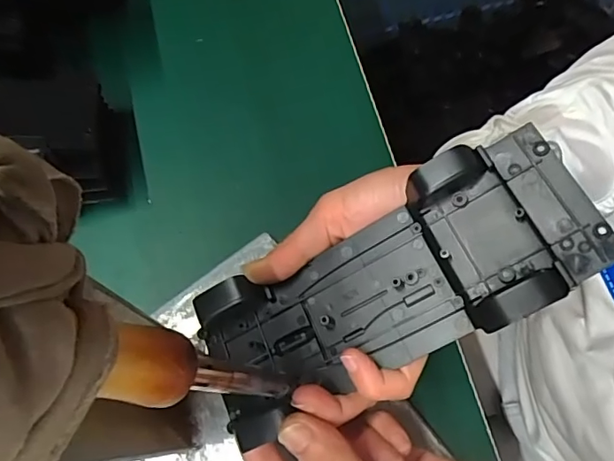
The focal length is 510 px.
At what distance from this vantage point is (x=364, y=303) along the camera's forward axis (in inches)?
9.71

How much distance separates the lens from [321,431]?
0.723 ft

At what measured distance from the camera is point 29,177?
0.321 feet

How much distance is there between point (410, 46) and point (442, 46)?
0.286ft

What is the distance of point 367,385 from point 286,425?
3.9cm

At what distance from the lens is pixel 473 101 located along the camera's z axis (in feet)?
3.953

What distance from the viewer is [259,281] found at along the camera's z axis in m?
0.261

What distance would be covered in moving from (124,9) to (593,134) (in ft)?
1.097

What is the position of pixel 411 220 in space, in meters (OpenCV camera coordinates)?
(0.051, -0.005, 0.249)

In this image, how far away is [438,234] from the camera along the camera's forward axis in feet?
0.778

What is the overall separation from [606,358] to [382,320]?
0.175 meters

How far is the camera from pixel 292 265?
260 mm

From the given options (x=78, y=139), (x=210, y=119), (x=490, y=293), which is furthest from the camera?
(x=210, y=119)

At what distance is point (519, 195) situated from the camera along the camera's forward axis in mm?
227

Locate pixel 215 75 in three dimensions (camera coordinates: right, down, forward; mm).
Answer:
(-92, -155, 514)

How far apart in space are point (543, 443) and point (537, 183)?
0.837ft

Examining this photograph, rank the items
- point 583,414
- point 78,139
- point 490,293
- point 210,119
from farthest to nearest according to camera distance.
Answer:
point 210,119, point 583,414, point 78,139, point 490,293

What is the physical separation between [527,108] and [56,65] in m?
0.301

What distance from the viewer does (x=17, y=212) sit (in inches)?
3.70

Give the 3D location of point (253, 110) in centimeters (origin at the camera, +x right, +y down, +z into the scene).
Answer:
(-5.8, -13.0, 55.4)

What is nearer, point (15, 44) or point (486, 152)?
point (486, 152)

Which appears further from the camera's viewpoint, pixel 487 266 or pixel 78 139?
pixel 78 139

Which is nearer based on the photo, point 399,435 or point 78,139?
point 399,435
